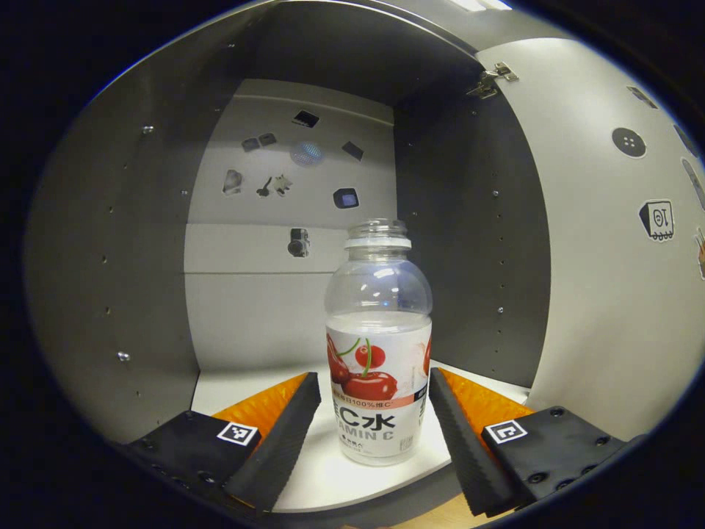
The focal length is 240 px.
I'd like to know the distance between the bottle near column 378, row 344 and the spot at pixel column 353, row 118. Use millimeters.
487 mm
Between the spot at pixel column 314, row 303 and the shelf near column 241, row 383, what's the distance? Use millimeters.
178 mm
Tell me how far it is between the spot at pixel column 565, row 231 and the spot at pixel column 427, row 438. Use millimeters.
255 mm
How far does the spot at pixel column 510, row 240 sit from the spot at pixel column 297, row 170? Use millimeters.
334 mm
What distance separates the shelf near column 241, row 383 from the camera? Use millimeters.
263 mm
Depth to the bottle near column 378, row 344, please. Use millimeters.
105 mm
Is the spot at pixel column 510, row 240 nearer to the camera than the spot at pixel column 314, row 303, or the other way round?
The spot at pixel column 510, row 240
